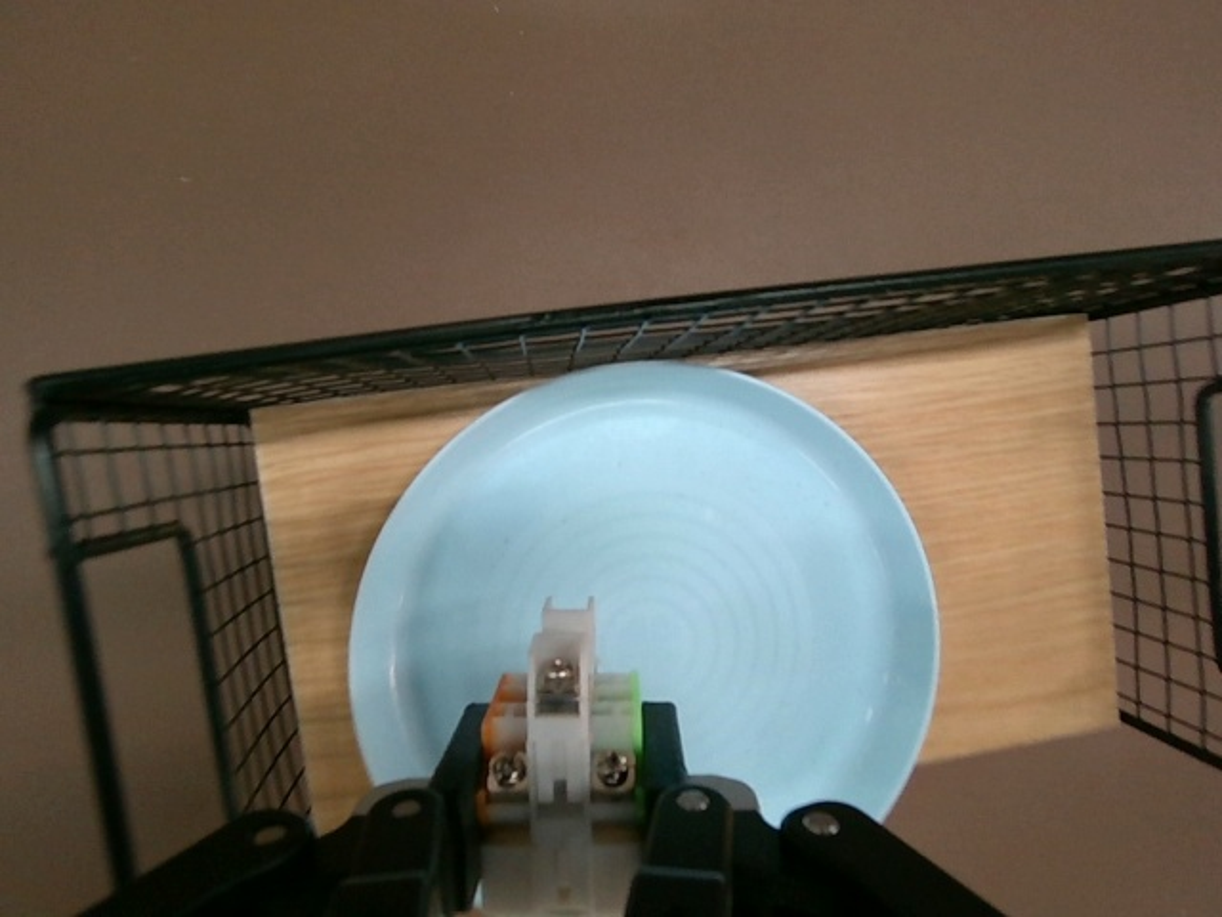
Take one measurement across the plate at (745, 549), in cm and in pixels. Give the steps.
Actual size ~ 18.0 cm
Edges: (368, 557), (936, 614)
Apparent size = sqrt((936 - 368)**2 + (614 - 557)**2) = 571 px
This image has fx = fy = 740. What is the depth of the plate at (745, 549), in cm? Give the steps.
Depth = focal length * actual size / apparent size = 740 * 18.0 / 571 = 23.3 cm
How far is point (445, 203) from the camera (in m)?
0.387
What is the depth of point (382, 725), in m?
0.224
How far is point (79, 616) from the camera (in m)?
0.151
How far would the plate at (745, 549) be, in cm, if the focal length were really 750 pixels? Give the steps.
Depth = focal length * actual size / apparent size = 750 * 18.0 / 571 = 23.6 cm
